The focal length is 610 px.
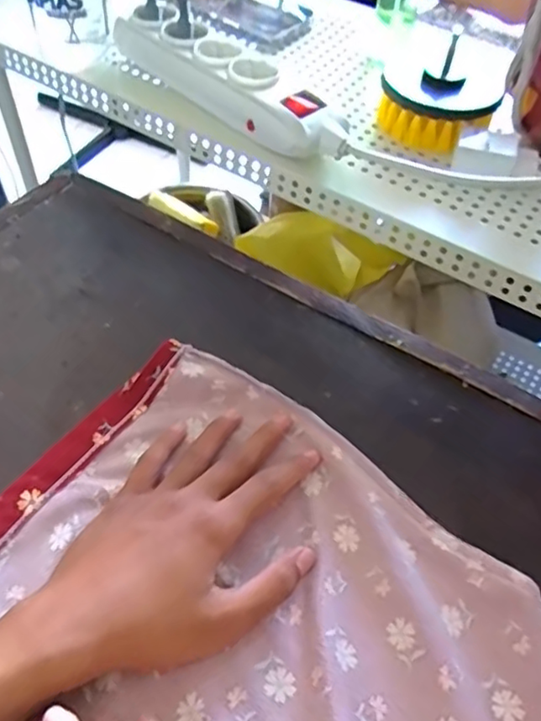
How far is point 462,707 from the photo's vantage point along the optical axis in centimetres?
31.9

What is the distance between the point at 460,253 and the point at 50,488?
320 mm

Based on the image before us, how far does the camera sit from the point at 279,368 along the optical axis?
1.558ft

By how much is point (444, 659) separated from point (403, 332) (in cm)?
24.4

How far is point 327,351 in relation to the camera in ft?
1.567

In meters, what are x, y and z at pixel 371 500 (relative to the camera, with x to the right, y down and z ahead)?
(0.064, 0.089, 0.388)

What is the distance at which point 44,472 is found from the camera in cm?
40.2

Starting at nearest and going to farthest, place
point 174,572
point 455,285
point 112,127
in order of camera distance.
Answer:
point 174,572 < point 455,285 < point 112,127

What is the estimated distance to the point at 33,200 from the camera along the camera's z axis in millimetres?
574

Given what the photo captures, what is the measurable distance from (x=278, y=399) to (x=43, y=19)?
0.399 metres

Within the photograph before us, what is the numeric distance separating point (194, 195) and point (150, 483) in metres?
0.604

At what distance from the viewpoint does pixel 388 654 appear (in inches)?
13.54

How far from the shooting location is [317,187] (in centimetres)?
47.2

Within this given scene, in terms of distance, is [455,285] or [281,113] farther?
[455,285]

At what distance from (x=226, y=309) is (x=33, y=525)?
220mm

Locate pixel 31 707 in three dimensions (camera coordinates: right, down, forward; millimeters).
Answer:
(-114, 165, 290)

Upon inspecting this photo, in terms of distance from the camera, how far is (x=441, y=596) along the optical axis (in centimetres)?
36.3

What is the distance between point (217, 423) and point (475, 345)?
41.9 cm

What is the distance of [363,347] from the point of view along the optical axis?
478 mm

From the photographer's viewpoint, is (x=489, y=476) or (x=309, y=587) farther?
(x=489, y=476)

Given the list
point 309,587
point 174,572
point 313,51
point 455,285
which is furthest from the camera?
point 455,285

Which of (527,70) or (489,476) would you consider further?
(527,70)

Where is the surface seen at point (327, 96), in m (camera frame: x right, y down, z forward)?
(0.051, -0.237, 0.554)
